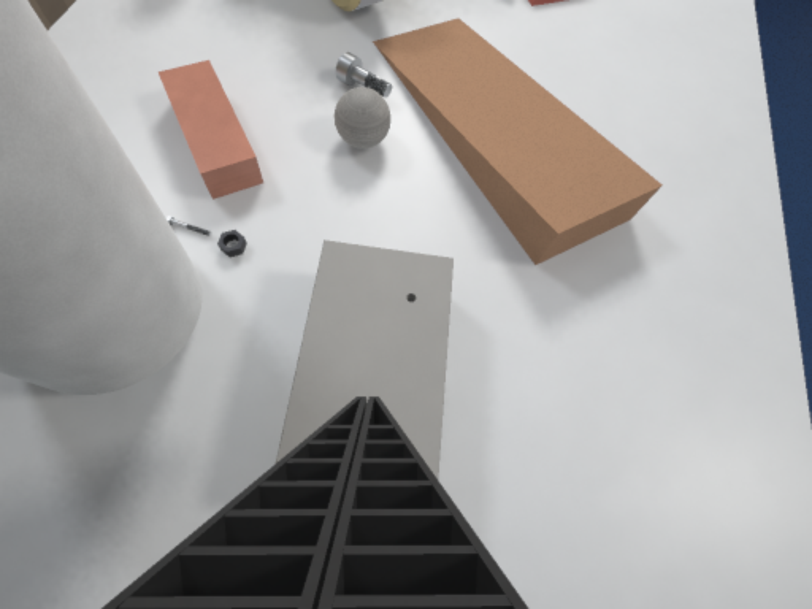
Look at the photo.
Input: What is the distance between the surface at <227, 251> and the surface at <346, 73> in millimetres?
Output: 149
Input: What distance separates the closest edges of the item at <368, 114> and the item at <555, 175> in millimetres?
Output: 32
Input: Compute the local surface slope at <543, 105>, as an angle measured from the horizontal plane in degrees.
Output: 9
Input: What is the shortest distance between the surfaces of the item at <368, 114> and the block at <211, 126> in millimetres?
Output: 53
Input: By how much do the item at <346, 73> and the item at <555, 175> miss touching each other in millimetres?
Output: 15
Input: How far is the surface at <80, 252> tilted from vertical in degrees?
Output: 1
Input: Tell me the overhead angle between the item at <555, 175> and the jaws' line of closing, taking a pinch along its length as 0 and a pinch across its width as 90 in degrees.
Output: 61
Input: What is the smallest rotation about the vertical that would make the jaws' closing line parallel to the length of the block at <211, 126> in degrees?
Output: 63
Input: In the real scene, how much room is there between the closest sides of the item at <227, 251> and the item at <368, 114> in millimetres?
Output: 87
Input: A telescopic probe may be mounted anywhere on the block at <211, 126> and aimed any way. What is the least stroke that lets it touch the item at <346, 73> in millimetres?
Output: 74
